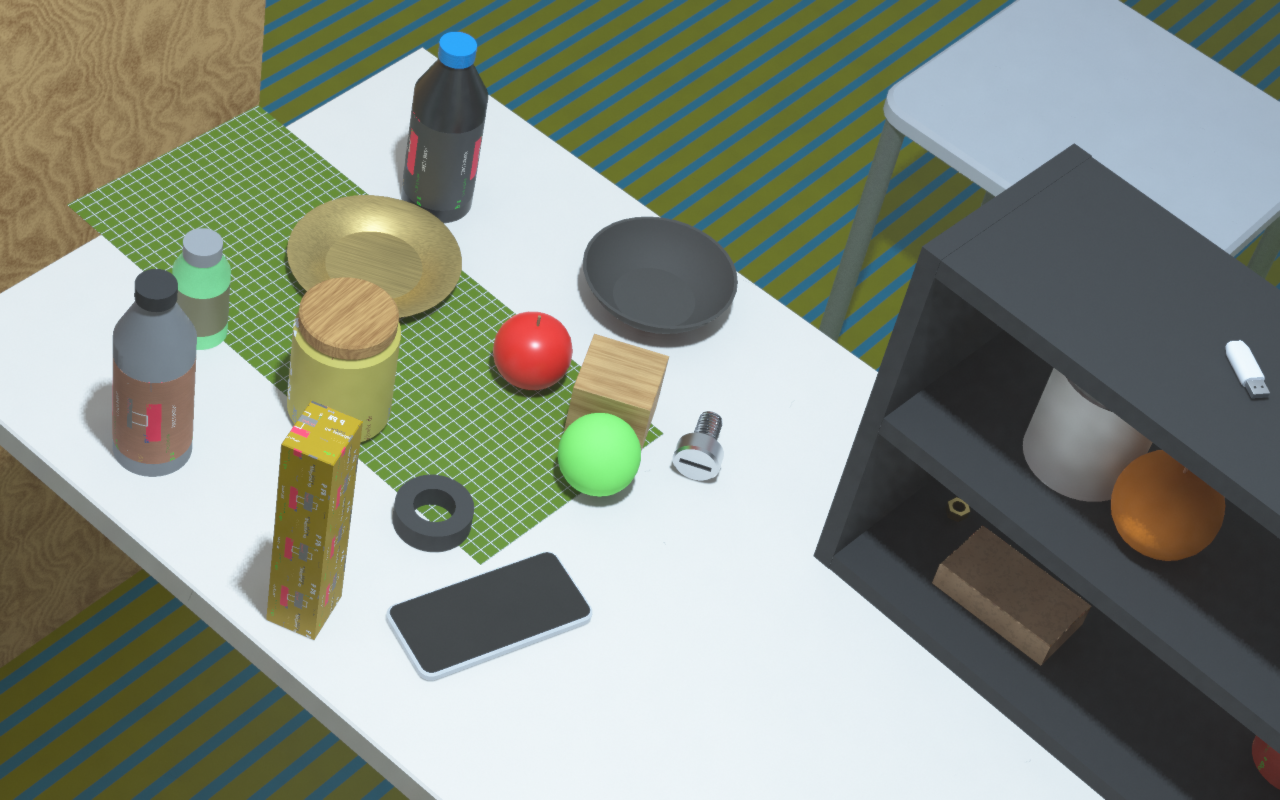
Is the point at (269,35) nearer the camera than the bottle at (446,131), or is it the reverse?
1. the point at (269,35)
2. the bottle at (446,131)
2
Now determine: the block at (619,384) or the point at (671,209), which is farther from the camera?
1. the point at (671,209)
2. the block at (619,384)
1
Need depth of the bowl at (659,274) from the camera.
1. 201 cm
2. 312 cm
1
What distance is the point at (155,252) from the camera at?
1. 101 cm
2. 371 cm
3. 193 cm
3
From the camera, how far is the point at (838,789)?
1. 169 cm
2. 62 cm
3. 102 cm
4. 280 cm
1
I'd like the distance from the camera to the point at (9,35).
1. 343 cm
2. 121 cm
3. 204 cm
3
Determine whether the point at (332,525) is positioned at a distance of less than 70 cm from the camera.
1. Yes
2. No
2
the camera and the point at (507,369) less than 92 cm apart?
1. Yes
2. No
2
